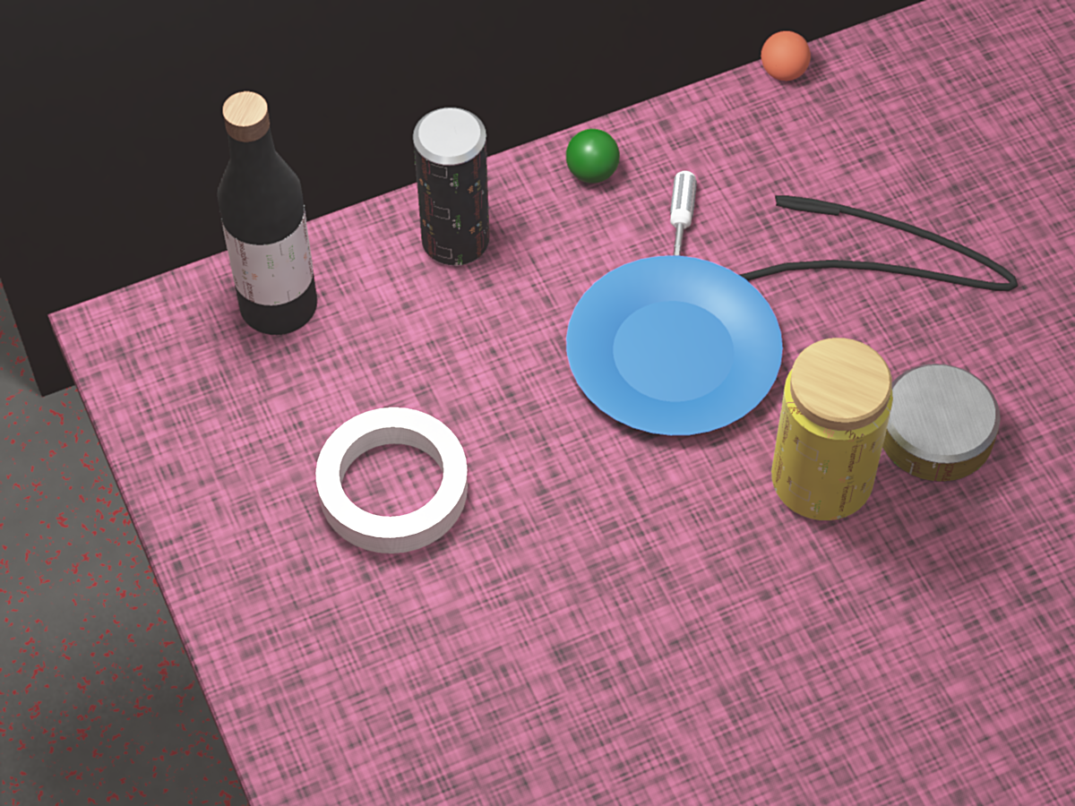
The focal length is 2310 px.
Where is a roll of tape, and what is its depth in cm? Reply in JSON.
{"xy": [389, 433], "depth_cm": 168.8}
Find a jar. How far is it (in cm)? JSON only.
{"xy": [831, 428], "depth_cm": 156.0}
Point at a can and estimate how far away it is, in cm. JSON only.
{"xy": [452, 185], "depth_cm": 169.7}
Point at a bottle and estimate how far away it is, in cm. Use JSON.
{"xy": [264, 224], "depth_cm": 163.6}
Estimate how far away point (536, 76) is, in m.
2.375
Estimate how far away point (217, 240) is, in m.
2.365
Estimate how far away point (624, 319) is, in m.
1.754
